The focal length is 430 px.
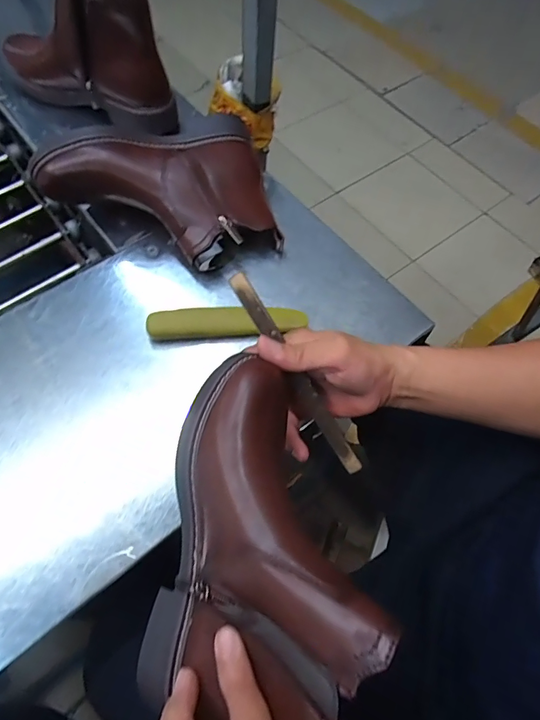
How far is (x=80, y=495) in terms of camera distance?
1.285ft

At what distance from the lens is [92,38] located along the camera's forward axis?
1.685 ft

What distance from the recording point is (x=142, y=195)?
487mm

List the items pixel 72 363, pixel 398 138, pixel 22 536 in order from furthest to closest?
pixel 398 138
pixel 72 363
pixel 22 536

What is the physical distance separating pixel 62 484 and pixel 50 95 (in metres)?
0.55

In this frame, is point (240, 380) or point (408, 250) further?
point (408, 250)

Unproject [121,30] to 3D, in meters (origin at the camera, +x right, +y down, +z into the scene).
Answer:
(-0.171, -0.381, 0.492)

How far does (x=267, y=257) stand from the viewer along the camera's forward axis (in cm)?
51.1

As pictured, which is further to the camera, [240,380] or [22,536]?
[22,536]

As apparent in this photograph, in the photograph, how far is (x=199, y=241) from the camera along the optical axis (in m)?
0.48

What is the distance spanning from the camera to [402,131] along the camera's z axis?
1795mm

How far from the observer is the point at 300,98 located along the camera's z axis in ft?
6.11

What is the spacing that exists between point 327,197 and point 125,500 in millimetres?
1495

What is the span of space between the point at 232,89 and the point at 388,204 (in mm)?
1141

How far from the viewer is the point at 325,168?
165.1 centimetres

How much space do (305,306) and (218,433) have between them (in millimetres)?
236

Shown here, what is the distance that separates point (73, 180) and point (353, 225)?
4.086 feet

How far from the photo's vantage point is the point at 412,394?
37.4 cm

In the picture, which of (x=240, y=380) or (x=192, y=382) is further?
(x=192, y=382)

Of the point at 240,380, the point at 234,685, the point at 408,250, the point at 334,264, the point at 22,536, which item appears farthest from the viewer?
the point at 408,250

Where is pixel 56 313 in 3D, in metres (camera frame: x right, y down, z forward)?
(-0.234, -0.051, 0.463)

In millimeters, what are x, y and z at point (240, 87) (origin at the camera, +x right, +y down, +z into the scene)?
(-42, -384, 605)

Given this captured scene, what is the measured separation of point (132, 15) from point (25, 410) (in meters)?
0.45
